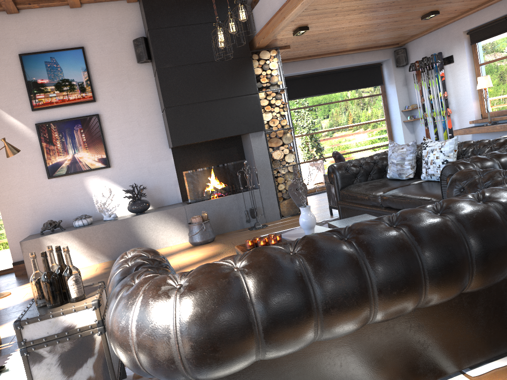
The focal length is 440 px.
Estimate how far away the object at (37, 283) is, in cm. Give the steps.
Edges: (33, 252), (39, 307)
True size ≈ 29.0 cm
Size in the image = sqrt((39 - 33)^2 + (307 - 252)^2) = 55 px
Distance = focal length * true size / size in the image = 440 * 29.0 / 55 = 232.0 cm
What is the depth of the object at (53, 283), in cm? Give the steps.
Edges: (43, 251), (56, 307)
True size ≈ 29.1 cm
Size in the image = sqrt((56 - 43)^2 + (307 - 251)^2) = 57 px
Distance = focal length * true size / size in the image = 440 * 29.1 / 57 = 224.6 cm
